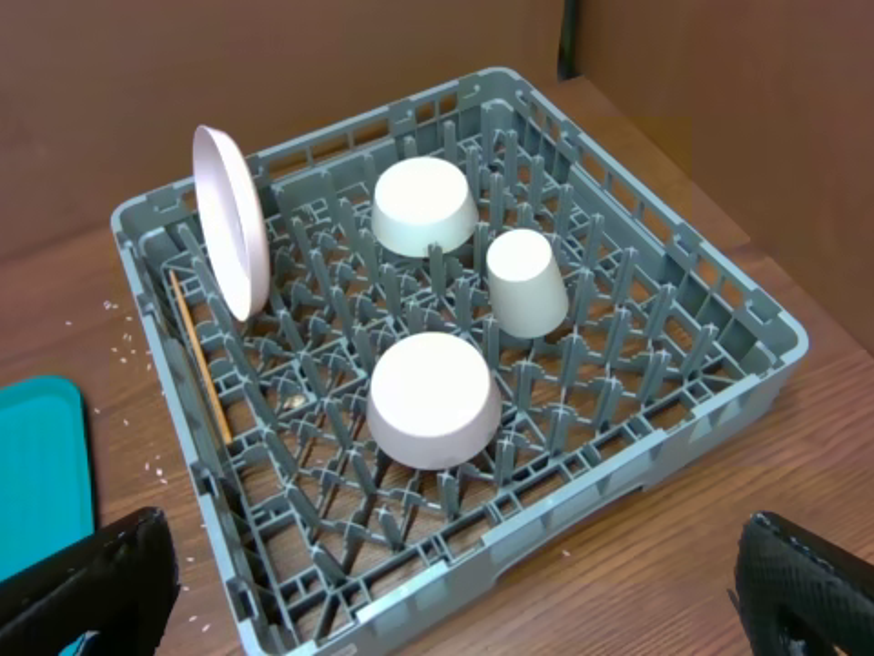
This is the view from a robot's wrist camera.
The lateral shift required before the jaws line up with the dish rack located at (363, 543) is 7.9 cm left.
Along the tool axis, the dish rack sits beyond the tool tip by 30.6 cm.
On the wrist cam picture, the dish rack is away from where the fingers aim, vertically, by 30.5 cm down.
